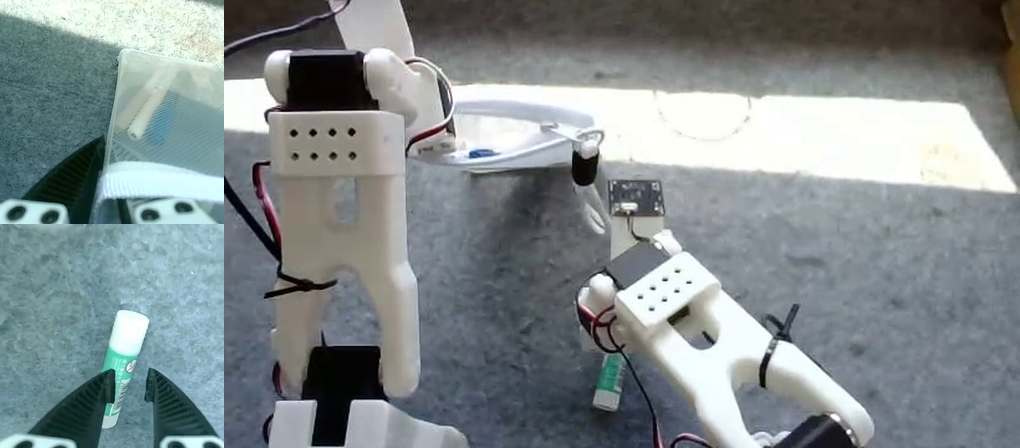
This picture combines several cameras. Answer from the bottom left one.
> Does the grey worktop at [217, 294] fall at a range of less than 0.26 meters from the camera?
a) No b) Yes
b
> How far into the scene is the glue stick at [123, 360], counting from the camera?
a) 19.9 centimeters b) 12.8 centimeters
b
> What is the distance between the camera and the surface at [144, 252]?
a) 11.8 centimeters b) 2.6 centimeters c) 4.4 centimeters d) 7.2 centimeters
a
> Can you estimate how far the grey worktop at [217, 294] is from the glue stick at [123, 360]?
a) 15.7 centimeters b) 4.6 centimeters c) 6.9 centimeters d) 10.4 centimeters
c
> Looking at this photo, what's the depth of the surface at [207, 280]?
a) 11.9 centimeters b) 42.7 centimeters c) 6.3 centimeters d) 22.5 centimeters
a
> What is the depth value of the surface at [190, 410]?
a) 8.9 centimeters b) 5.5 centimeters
a
